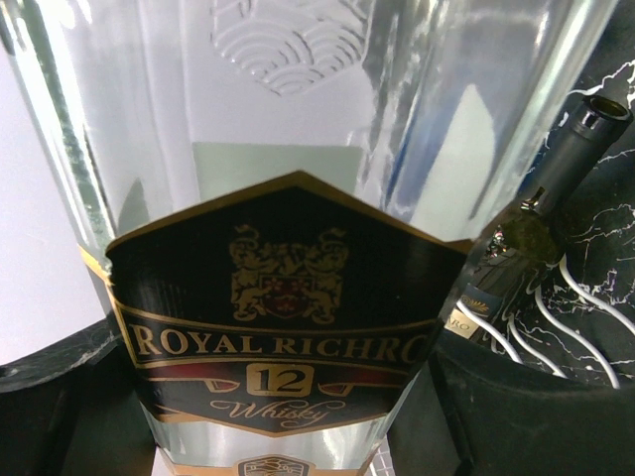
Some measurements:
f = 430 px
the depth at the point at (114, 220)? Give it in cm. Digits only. 6.6
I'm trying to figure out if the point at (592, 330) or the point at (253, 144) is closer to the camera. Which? point at (253, 144)
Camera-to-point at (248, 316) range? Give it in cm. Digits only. 7.4
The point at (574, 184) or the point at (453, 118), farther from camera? point at (574, 184)
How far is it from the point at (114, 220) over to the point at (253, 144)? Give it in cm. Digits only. 2.5
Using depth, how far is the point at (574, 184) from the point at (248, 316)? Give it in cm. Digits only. 28.9
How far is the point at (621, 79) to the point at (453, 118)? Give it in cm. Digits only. 30.8
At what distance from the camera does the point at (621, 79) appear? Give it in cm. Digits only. 30.0
